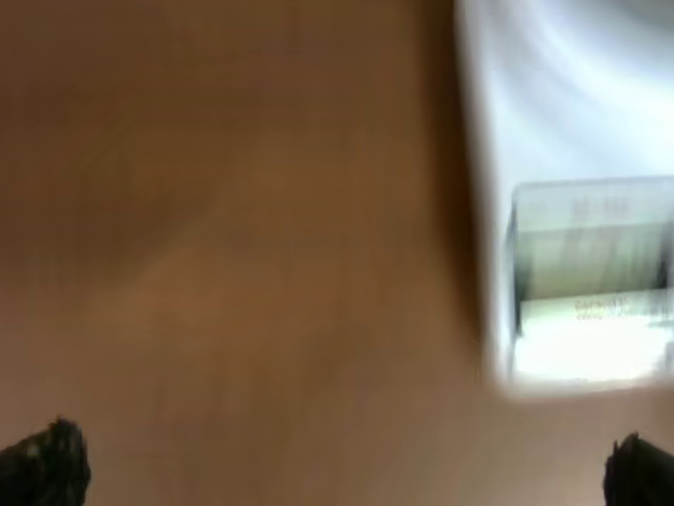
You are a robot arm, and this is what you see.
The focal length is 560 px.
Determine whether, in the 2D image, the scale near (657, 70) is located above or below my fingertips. above
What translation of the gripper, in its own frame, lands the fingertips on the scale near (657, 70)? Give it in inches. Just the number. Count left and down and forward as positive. [-4.1, -2.0, +5.1]
